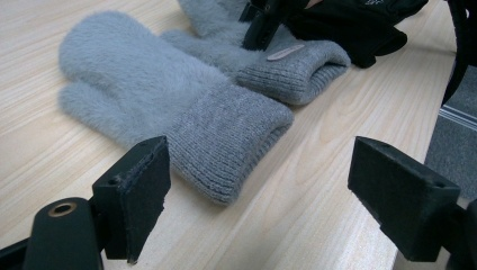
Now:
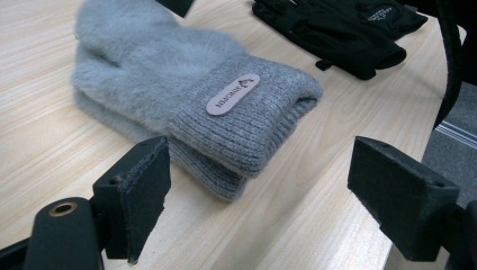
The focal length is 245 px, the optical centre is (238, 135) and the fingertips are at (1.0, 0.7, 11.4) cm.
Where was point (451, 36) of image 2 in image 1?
[460, 15]
